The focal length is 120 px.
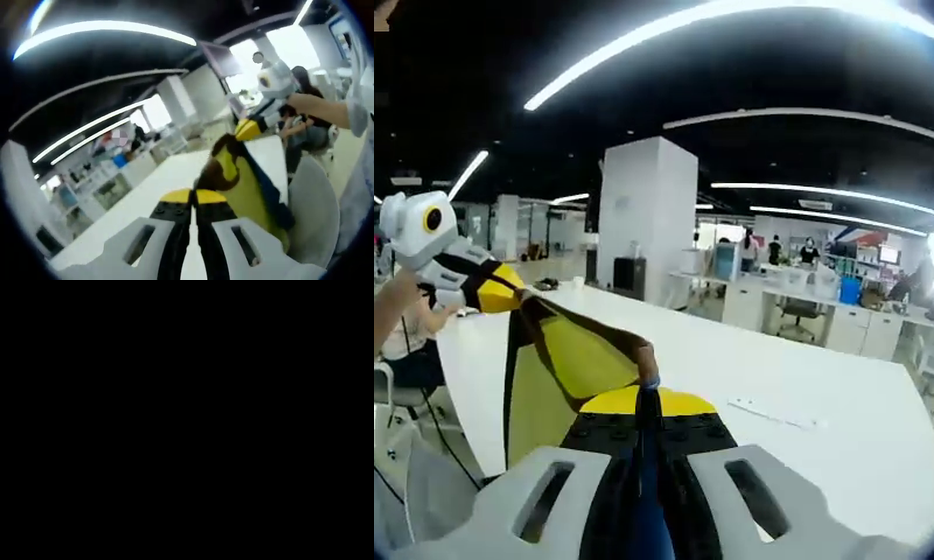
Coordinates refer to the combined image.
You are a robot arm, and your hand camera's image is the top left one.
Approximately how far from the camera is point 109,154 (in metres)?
5.541

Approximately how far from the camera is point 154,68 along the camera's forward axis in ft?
11.753

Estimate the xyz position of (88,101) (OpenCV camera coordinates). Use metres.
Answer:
(-3.193, -1.093, 2.757)

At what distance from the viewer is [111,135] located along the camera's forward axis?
6.559m

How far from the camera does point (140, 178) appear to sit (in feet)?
7.617

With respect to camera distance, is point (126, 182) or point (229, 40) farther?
point (229, 40)

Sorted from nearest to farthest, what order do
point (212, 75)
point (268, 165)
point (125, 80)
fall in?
point (268, 165) → point (125, 80) → point (212, 75)

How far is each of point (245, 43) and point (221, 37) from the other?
1259mm

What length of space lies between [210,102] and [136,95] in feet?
10.575

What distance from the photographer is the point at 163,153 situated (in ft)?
8.765

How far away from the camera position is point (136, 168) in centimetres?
231.3

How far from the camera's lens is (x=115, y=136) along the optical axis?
4695 mm

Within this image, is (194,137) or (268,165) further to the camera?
(194,137)

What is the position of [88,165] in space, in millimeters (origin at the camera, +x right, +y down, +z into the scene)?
(-4728, 1327, 4100)

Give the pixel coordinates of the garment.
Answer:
(245, 180)

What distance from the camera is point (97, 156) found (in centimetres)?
496.8

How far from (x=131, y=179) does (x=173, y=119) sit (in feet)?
10.913

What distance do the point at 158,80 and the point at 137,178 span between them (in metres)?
3.844
